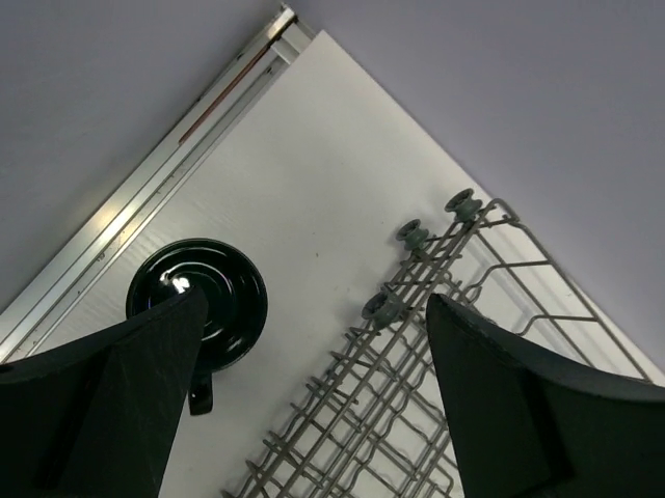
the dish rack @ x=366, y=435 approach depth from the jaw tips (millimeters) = 30
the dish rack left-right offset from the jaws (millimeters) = 39 to the right
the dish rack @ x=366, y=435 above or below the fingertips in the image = below
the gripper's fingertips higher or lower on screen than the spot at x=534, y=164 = lower
